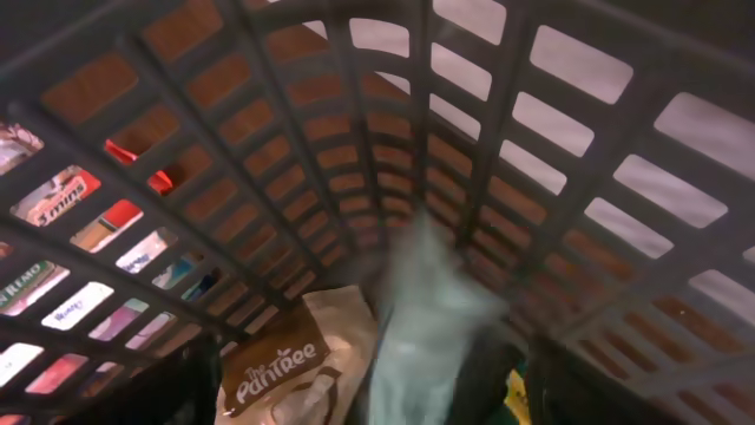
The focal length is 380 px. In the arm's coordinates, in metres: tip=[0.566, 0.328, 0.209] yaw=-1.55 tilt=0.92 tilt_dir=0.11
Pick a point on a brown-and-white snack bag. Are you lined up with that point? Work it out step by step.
Brown-and-white snack bag: at (295, 372)
Spot straight below the gripper: (403, 390)
Offset right in the image ≈ -0.066 m
Offset up in the image ≈ 0.008 m
Image right, in the arm's axes = (cos(yaw), sin(yaw)) = (cos(-1.55), sin(-1.55)) = (0.021, -1.000)
Image up, in the arm's axes = (-sin(yaw), cos(yaw)) = (1.000, 0.021)
Move = offset right × image right + offset up × image up = -0.066 × (0.021, -1.000) + 0.008 × (1.000, 0.021) = (0.007, 0.066) m
New position = tip + move = (0.566, 0.328) + (0.007, 0.066) = (0.573, 0.394) m
Distance to move = √(0.007² + 0.066²) = 0.066 m
Lined up (within 0.02 m)? 0.066 ≥ 0.02, so no
